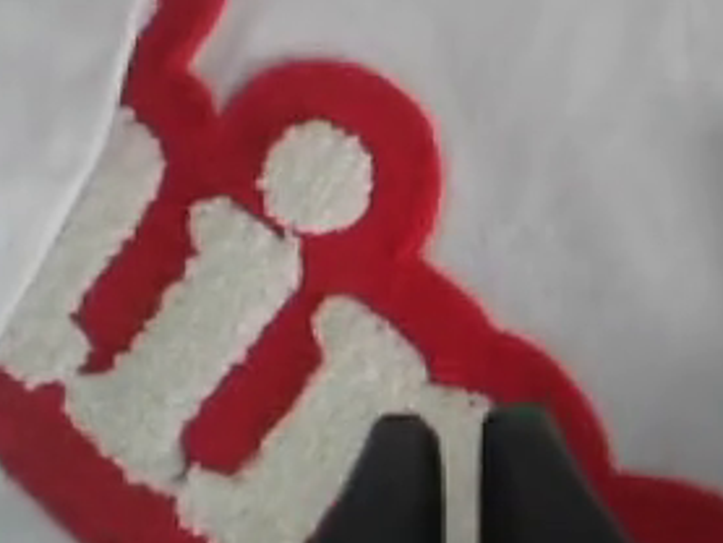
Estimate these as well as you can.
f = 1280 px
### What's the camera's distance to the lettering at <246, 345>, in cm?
20.5cm

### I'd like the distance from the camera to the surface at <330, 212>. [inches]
8.1in

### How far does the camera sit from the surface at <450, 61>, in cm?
20.5cm

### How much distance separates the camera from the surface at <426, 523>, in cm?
9.6cm

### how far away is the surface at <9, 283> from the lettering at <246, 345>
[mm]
40mm

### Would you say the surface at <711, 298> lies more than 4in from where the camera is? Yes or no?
Yes

